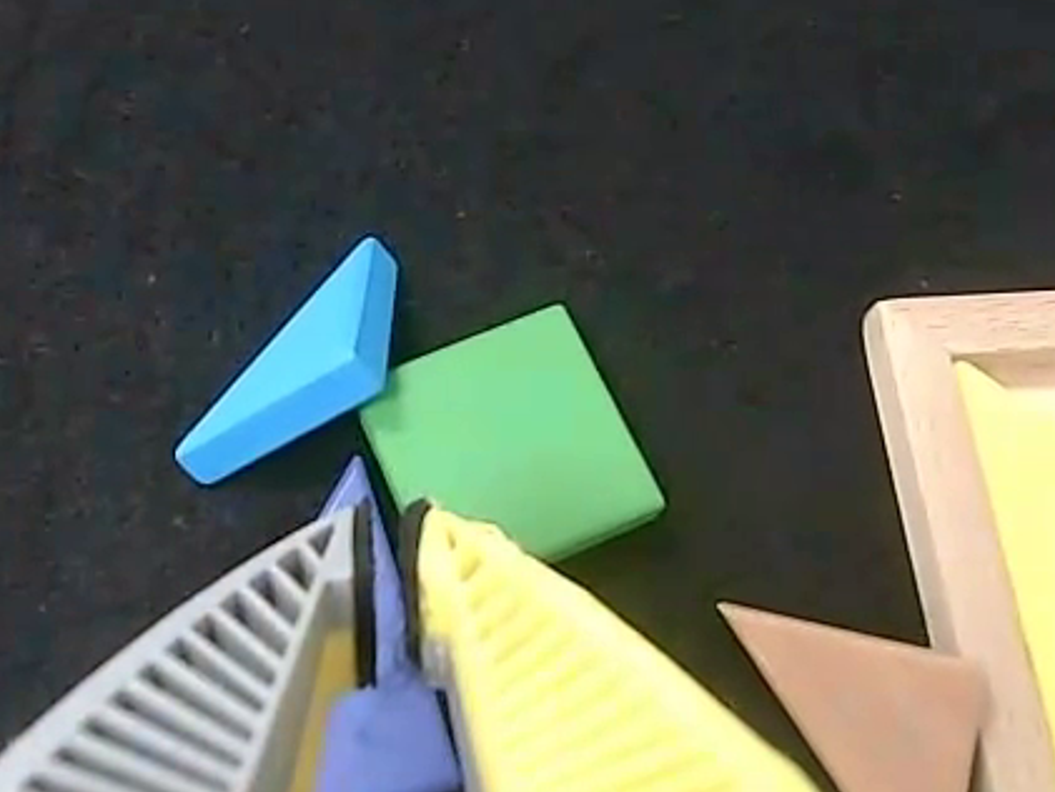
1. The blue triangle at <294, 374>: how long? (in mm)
Roughly 39 millimetres
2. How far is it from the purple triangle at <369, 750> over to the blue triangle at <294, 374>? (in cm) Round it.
Roughly 5 centimetres
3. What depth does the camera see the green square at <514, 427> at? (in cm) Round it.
Roughly 17 centimetres
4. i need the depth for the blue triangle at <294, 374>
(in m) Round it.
Roughly 0.16 metres
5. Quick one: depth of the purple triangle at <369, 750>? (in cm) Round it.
Roughly 15 centimetres
